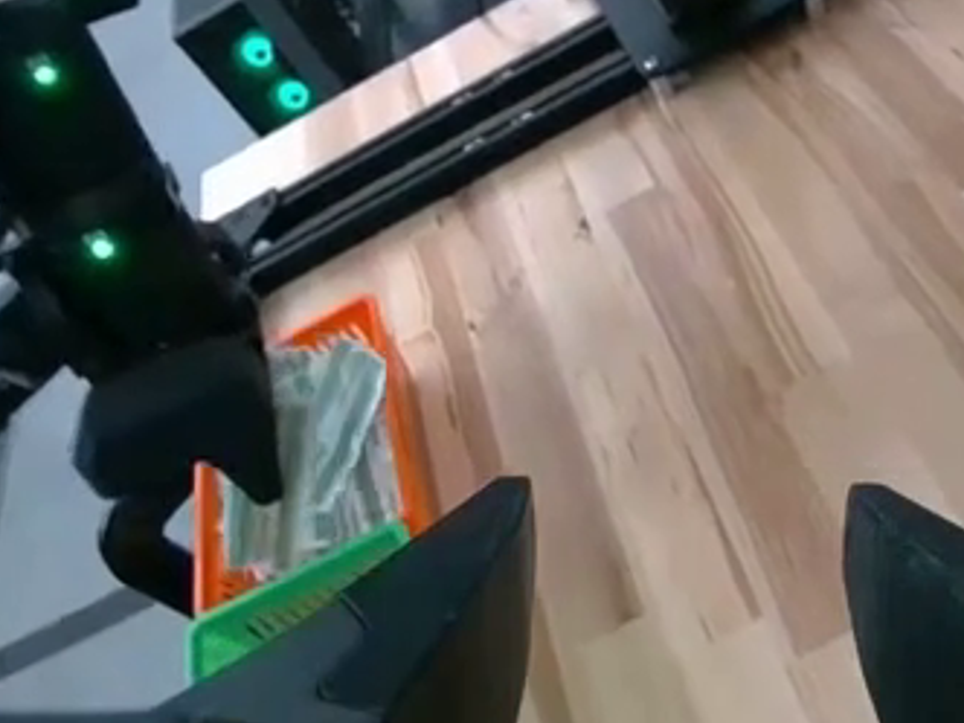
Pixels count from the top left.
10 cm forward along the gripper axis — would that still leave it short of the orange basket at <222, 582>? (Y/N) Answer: Y
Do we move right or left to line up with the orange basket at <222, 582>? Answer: left
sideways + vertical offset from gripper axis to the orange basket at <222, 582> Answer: left 19.8 cm, down 18.5 cm
